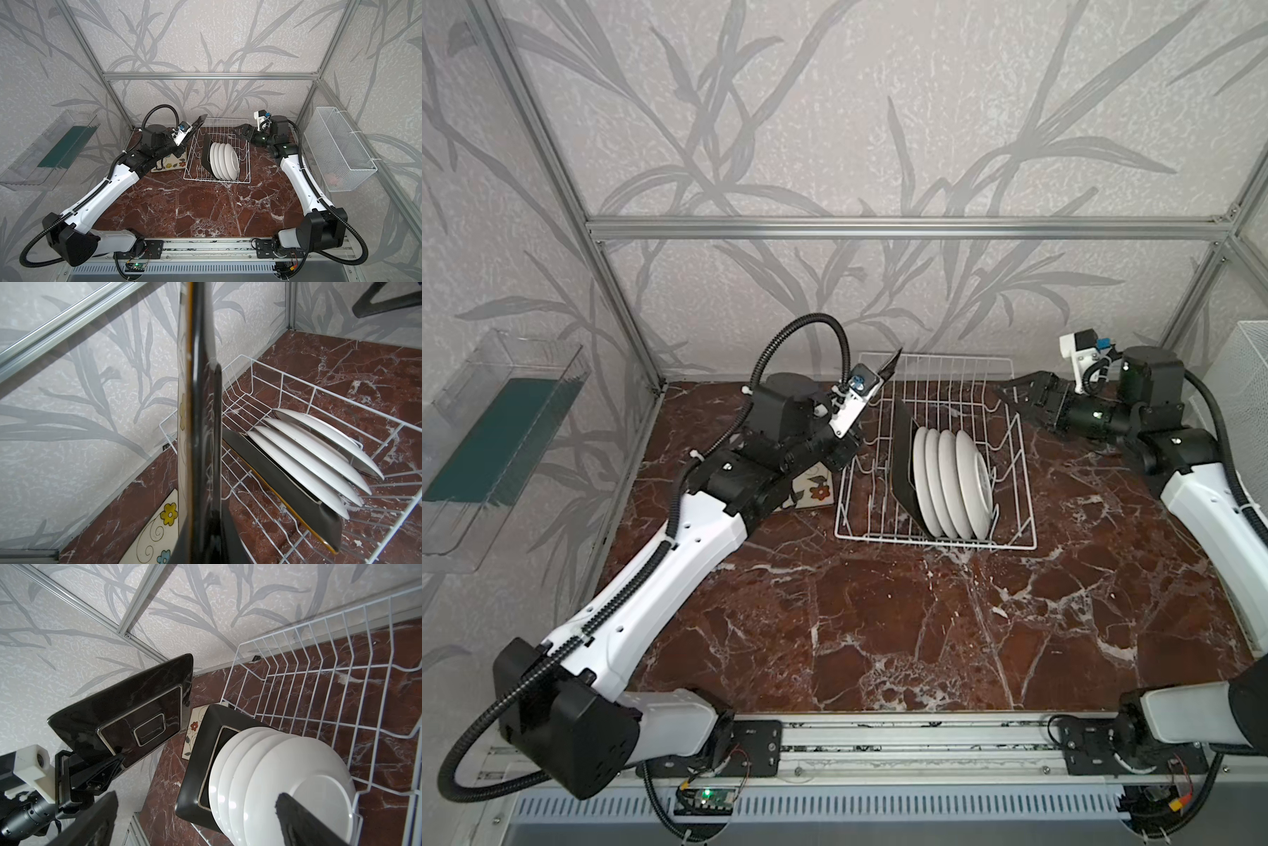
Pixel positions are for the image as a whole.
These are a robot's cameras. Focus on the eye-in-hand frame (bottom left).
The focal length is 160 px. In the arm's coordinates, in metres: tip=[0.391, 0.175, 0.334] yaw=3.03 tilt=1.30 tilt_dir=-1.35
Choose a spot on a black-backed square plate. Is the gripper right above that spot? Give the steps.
Black-backed square plate: pixel (194, 761)
Going straight down, the gripper lands at: (341, 827)
Offset right in the image ≈ -0.130 m
Offset up in the image ≈ 0.090 m
Image right, in the arm's axes = (cos(yaw), sin(yaw)) = (cos(3.03), sin(3.03)) = (-0.994, 0.111)
Image up, in the arm's axes = (-sin(yaw), cos(yaw)) = (-0.111, -0.994)
Move = offset right × image right + offset up × image up = -0.130 × (-0.994, 0.111) + 0.090 × (-0.111, -0.994) = (0.119, -0.104) m
Target = tip + move = (0.391, 0.175) + (0.119, -0.104) = (0.510, 0.071) m
Length of the move = √(0.119² + (-0.104)²) = 0.158 m
Lined up (within 0.02 m)? 0.158 ≥ 0.02, so no
